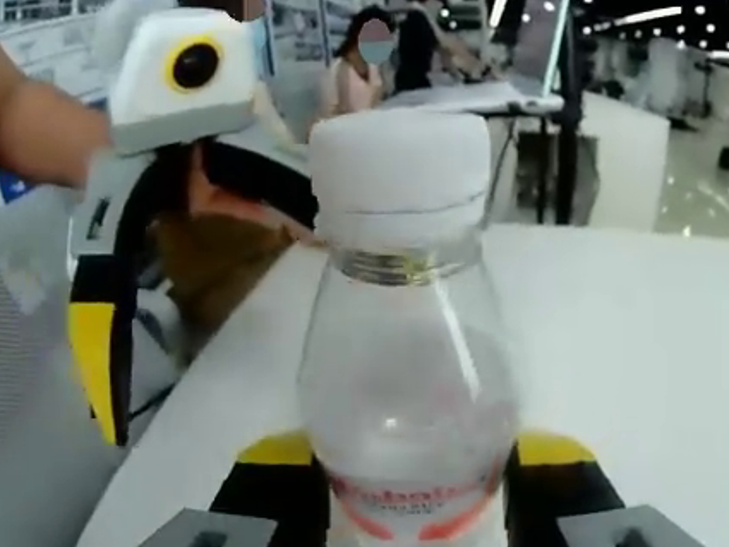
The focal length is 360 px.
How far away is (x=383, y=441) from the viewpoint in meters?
0.068

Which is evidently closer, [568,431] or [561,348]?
[568,431]

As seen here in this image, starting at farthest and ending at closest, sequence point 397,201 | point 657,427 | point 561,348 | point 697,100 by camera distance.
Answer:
point 697,100, point 561,348, point 657,427, point 397,201

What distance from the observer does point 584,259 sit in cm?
32.1

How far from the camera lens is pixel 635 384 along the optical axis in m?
0.186

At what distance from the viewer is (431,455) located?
6.7cm

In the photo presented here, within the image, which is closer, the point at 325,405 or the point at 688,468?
the point at 325,405

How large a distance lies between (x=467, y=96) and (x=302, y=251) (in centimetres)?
33.0

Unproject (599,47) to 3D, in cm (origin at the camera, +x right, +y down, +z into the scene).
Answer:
(280.1, -287.0, 316.9)

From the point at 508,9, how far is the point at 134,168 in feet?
15.332

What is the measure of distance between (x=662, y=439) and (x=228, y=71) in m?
0.309

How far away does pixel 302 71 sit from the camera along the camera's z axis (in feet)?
8.577

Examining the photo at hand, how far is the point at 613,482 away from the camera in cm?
13.7

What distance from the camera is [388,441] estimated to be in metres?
0.068

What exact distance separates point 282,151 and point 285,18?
2.850 m

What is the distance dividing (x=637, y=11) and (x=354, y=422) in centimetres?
531.8

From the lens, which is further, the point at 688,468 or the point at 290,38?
the point at 290,38

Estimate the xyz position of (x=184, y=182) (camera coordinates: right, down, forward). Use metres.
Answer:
(-0.105, -0.051, 0.188)

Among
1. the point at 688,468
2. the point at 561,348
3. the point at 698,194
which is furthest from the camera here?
the point at 698,194

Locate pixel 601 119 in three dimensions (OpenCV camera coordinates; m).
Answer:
(1.096, -0.747, 1.346)

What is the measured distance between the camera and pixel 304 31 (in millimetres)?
2520

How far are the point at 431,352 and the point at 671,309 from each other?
30.3cm

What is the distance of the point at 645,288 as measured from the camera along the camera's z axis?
0.866 ft
